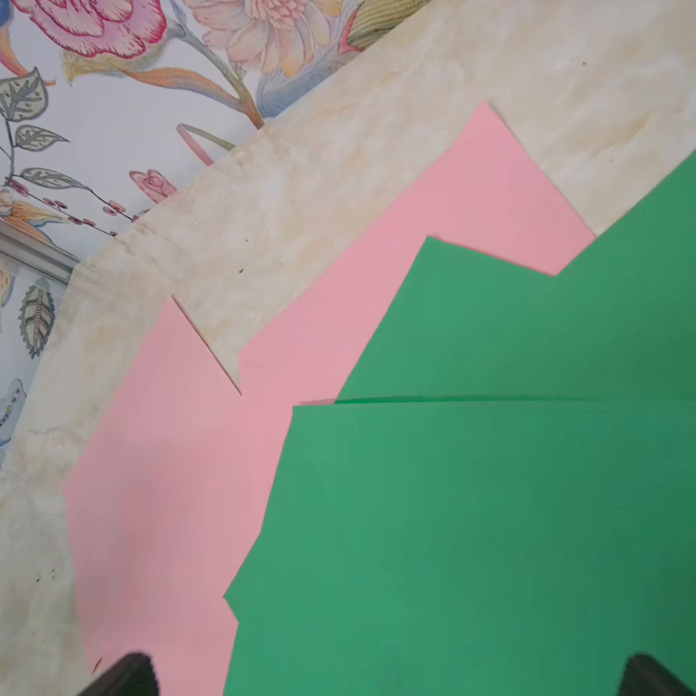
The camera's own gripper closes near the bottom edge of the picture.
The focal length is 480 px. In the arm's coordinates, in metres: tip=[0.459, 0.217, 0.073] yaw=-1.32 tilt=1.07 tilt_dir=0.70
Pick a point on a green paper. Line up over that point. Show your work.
Green paper: pixel (487, 546)
Going straight down, the gripper lands at: (522, 683)
Gap right in the picture ≈ -0.007 m
Gap up in the picture ≈ 0.037 m
Picture right, in the arm's axes = (cos(yaw), sin(yaw)) = (cos(-1.32), sin(-1.32)) = (0.248, -0.969)
Picture up, in the arm's axes = (-sin(yaw), cos(yaw)) = (0.969, 0.248)
Move = gap right × picture right + gap up × picture up = -0.007 × (0.248, -0.969) + 0.037 × (0.969, 0.248) = (0.034, 0.016) m
New position = tip + move = (0.459, 0.217) + (0.034, 0.016) = (0.493, 0.233) m
Distance to move = √(0.034² + 0.016²) = 0.038 m
Lined up before the move (within 0.02 m)? 0.038 ≥ 0.02, so no
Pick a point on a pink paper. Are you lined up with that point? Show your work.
Pink paper: pixel (166, 492)
Going straight down, the gripper lands at: (522, 683)
Gap right in the picture ≈ -0.225 m
Gap up in the picture ≈ 0.095 m
Picture right, in the arm's axes = (cos(yaw), sin(yaw)) = (cos(-1.32), sin(-1.32)) = (0.248, -0.969)
Picture up, in the arm's axes = (-sin(yaw), cos(yaw)) = (0.969, 0.248)
Move = gap right × picture right + gap up × picture up = -0.225 × (0.248, -0.969) + 0.095 × (0.969, 0.248) = (0.036, 0.242) m
New position = tip + move = (0.459, 0.217) + (0.036, 0.242) = (0.495, 0.459) m
Distance to move = √(0.036² + 0.242²) = 0.245 m
Lined up (within 0.02 m)? 0.245 ≥ 0.02, so no
